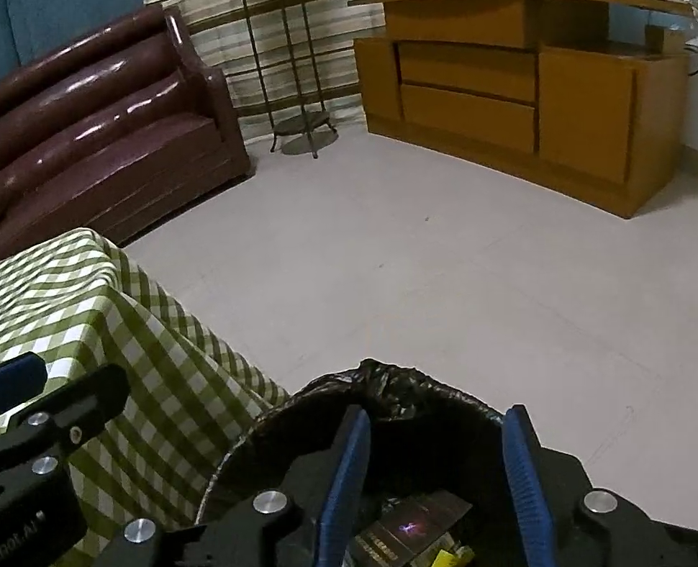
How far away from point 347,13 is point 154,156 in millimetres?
1032

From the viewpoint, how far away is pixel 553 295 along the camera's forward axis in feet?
2.99

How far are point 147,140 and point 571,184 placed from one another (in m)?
1.60

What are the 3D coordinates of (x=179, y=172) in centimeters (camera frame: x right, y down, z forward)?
(-68.9, -43.9, 165.2)

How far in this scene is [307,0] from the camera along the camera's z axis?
1.70 m

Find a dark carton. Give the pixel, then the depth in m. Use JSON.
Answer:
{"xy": [408, 536], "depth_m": 0.247}

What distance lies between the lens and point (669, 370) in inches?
26.46

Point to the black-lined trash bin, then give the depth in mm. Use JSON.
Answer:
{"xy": [265, 457], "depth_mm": 270}

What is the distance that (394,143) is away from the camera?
178.1 cm

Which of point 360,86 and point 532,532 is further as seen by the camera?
point 360,86

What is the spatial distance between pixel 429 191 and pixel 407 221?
0.18 m

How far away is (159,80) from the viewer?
1.86 meters

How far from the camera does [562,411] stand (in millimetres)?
685

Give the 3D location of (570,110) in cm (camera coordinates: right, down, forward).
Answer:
(56.7, -47.7, 101.9)

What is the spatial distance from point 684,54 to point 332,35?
1453mm

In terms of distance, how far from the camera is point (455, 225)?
120.5cm

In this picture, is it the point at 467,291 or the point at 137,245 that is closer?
the point at 467,291

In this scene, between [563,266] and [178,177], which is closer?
[563,266]

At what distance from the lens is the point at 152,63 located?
1.80m
